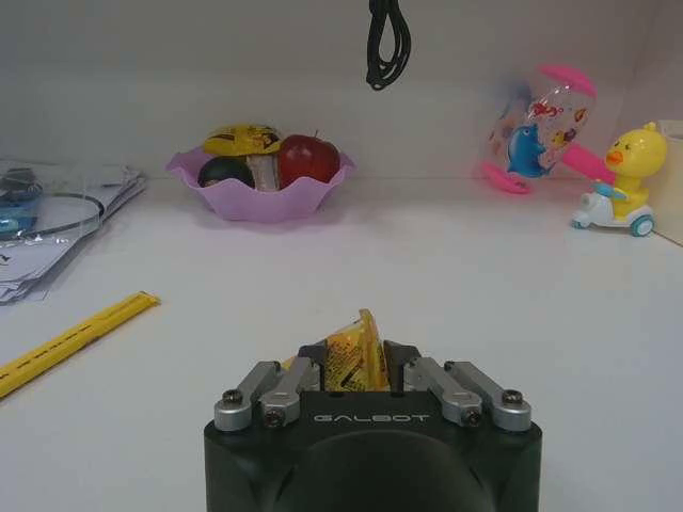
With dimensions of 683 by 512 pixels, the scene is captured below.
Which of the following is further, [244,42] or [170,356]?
[244,42]

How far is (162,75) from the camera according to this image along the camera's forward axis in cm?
54.0

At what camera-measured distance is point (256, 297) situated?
1.118 feet

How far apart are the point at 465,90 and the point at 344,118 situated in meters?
0.181

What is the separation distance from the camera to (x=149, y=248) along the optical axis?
404 millimetres

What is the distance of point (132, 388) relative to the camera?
0.813 ft

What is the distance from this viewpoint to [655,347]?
30.1 centimetres

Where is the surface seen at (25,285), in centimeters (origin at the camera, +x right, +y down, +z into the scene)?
(-24.4, 2.1, 32.3)

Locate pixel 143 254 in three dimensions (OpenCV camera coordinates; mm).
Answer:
(-182, -4, 393)

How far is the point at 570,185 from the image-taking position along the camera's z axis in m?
0.654

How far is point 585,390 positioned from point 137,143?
1.931 feet

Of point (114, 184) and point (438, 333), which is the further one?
point (114, 184)

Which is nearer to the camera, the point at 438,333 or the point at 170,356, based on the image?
the point at 170,356

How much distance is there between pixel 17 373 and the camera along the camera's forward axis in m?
0.240

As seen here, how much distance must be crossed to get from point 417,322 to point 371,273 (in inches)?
3.18

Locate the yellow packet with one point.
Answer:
(359, 355)

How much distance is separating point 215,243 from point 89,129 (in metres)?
0.300

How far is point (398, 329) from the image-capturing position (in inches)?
12.16
